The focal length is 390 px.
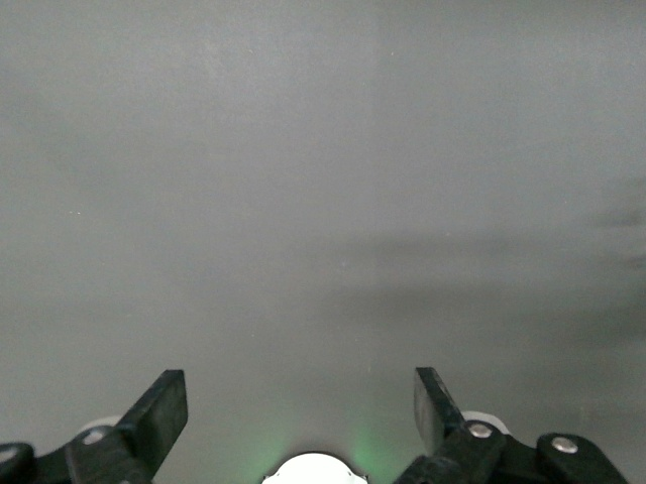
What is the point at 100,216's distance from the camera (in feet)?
1.84

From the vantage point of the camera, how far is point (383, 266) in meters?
0.58

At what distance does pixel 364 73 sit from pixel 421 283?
30.6 centimetres

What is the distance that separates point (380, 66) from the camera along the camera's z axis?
50.4cm

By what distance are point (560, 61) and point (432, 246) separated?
11.43 inches

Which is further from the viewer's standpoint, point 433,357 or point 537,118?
point 433,357

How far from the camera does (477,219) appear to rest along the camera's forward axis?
0.56 meters

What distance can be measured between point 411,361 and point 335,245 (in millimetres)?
226

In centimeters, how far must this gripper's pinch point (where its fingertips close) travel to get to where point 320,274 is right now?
41.8

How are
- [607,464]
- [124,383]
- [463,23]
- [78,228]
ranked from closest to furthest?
1. [607,464]
2. [463,23]
3. [78,228]
4. [124,383]

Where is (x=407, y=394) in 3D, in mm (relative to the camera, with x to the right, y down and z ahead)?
(132, 242, 636)

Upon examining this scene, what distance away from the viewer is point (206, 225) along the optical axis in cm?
56.4

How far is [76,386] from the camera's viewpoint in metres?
0.64

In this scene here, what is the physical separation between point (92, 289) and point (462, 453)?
63.1cm

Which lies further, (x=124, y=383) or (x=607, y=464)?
(x=124, y=383)

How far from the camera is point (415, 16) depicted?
0.49 m

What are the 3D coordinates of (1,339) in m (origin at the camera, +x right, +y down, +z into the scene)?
(-0.514, 0.147, 0.614)

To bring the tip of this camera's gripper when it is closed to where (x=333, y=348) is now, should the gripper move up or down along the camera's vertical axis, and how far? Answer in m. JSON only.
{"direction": "down", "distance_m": 0.098}

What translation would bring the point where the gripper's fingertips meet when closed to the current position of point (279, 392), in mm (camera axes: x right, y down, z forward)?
(-67, 177, 474)

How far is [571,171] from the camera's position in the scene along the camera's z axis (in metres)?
0.54

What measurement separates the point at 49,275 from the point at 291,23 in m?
0.51

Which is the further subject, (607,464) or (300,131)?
(300,131)

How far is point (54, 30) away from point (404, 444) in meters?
0.80

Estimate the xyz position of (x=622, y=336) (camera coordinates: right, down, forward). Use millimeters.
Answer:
(461, 140, 603)

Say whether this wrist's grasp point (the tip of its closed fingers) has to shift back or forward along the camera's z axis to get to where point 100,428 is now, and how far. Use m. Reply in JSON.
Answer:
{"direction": "back", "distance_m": 0.054}

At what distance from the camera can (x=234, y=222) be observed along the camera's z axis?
562 mm

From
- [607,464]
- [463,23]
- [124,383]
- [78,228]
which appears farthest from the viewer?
[124,383]
